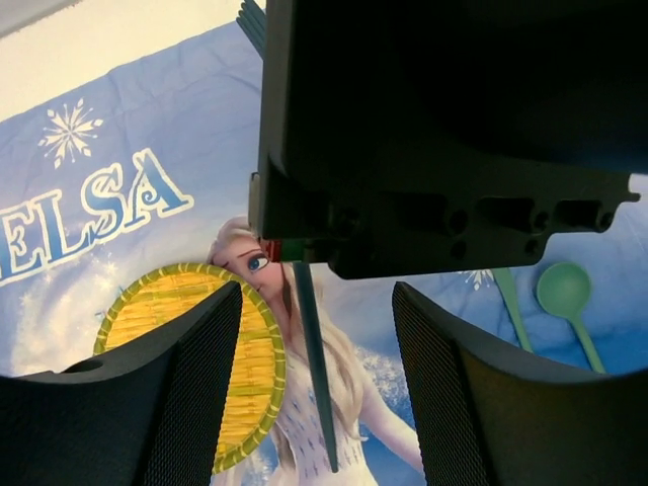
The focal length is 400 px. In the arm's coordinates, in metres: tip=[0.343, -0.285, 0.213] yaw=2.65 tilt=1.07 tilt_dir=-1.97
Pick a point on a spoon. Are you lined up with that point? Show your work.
Spoon: pixel (563, 291)
Where the gripper would land, going straight down: (356, 307)
Offset right in the image ≈ 0.161 m
Offset up in the image ≈ 0.010 m
Image right, in the arm's axes = (cos(yaw), sin(yaw)) = (cos(2.65), sin(2.65)) = (-0.882, 0.472)
Image up, in the arm's axes = (-sin(yaw), cos(yaw)) = (-0.472, -0.882)
Move = offset right · image right + offset up · image up = 0.161 · (-0.882, 0.472) + 0.010 · (-0.472, -0.882) = (-0.147, 0.067) m
Target = tip + move = (0.343, -0.285) + (-0.147, 0.067) = (0.196, -0.218) m
Length of the move = √((-0.147)² + 0.067²) = 0.162 m
Lined up (within 0.02 m)? 0.162 ≥ 0.02, so no
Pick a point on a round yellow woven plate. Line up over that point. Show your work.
Round yellow woven plate: pixel (172, 289)
Where the gripper would land, going straight down: (356, 307)
Offset right in the image ≈ -0.163 m
Offset up in the image ≈ 0.016 m
Image right, in the arm's axes = (cos(yaw), sin(yaw)) = (cos(2.65), sin(2.65)) = (-0.882, 0.472)
Image up, in the arm's axes = (-sin(yaw), cos(yaw)) = (-0.472, -0.882)
Move = offset right · image right + offset up · image up = -0.163 · (-0.882, 0.472) + 0.016 · (-0.472, -0.882) = (0.136, -0.091) m
Target = tip + move = (0.343, -0.285) + (0.136, -0.091) = (0.479, -0.376) m
Length of the move = √(0.136² + (-0.091)²) = 0.164 m
Lined up before moving (within 0.02 m)? 0.164 ≥ 0.02, so no
